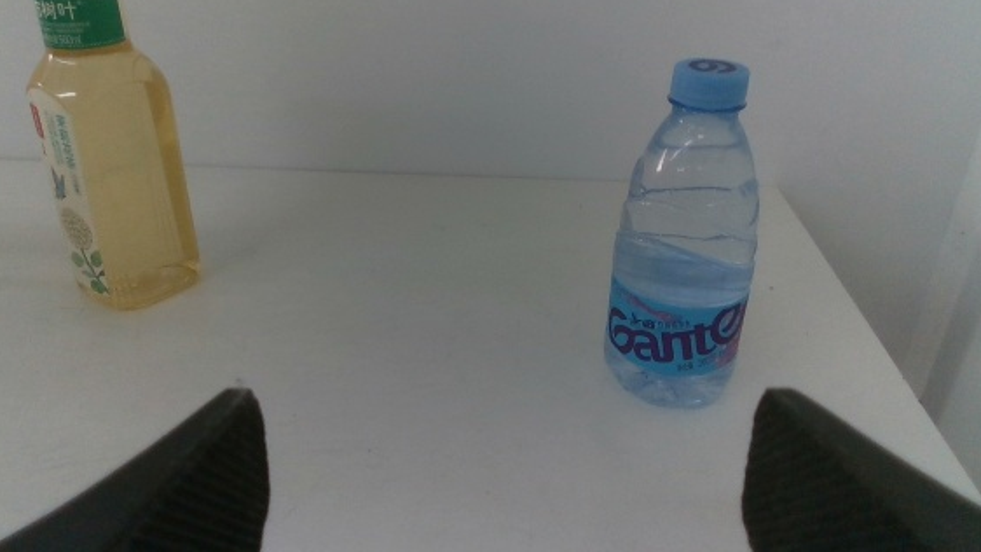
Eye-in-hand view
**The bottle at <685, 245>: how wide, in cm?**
Best guess: 6.0 centimetres.

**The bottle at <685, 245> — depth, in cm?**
35.1 centimetres, roughly.

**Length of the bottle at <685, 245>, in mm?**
I'd guess 163 millimetres.

